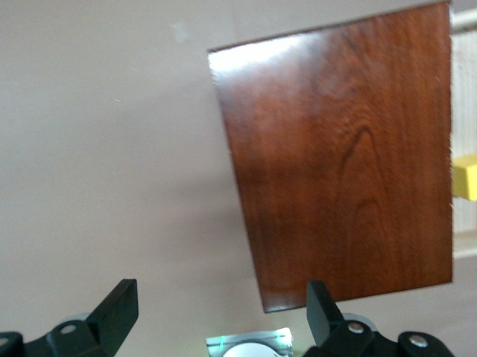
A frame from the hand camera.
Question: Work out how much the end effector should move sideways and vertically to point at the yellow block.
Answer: 0.323 m to the right, 0.043 m up

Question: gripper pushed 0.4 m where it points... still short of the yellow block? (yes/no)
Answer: No

